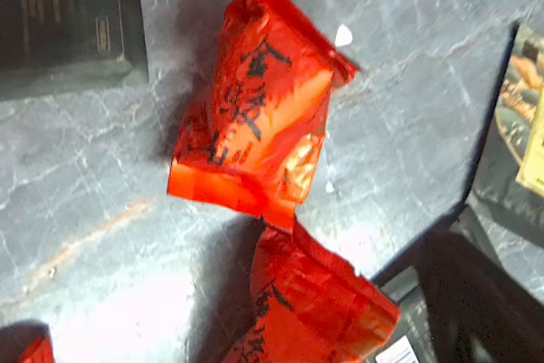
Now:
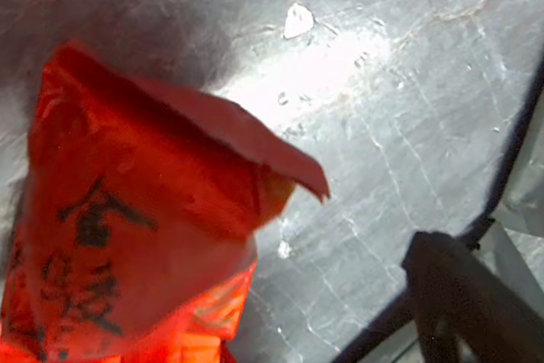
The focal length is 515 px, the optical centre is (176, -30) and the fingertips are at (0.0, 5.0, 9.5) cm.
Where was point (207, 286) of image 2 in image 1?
[308, 120]
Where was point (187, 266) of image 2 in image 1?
[303, 89]
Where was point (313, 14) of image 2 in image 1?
[352, 34]
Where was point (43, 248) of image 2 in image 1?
[227, 81]
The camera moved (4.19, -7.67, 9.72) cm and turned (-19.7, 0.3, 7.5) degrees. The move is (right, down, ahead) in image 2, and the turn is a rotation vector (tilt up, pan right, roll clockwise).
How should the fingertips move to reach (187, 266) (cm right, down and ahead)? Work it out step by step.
In image 1: (303, 89)
Lens distortion: small
Without the rotation = (303, 89) rotated by (19.7, -0.3, -7.5) degrees = (301, -107)
Shift in y = -107 − 266 = -373 px
Pixels from centre = -107 − (-30) = -77 px
Depth = (focal length × move down − pixels from centre × move ahead) / shift = (515 × (-7.67) − (-77) × 9.72) / (-373) = (-3950.05 − (-748.44)) / (-373) = -3201.61 / (-373) = 8.6 cm
Right of the camera ≈ 0.2 cm
Down from the camera ≈ 4.6 cm
From the fingertips = (right, down, depth) − fingertips = (0.2, 4.6, 8.6) − (0.0, 5.0, 9.5) = (0.2, -0.4, -0.9) cm
Would closing now pinch that exact spot? yes
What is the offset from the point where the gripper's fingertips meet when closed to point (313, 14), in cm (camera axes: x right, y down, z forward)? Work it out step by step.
In image 1: (352, 34)
Lens distortion: small
Without the rotation = (352, 34) rotated by (19.7, -0.3, -7.5) degrees = (348, -169)
Shift in y = -169 − 14 = -183 px
Pixels from centre = -169 − (-30) = -139 px
Depth = (focal length × move down − pixels from centre × move ahead) / shift = (515 × (-7.67) − (-139) × 9.72) / (-183) = (-3950.05 − (-1351.08)) / (-183) = -2598.97 / (-183) = 14.2 cm
Right of the camera = (x − centre x) × depth / focal length = (313 − 176) × 14.2 / 515 = 3.8 cm
Down from the camera = (y − centre y) × depth / focal length = (14 − (-30)) × 14.2 / 515 = 1.2 cm
From the fingertips = (right, down, depth) − fingertips = (3.8, 1.2, 14.2) − (0.0, 5.0, 9.5) = (3.8, -3.8, 4.7) cm
Would closing now pinch that exact spot? no
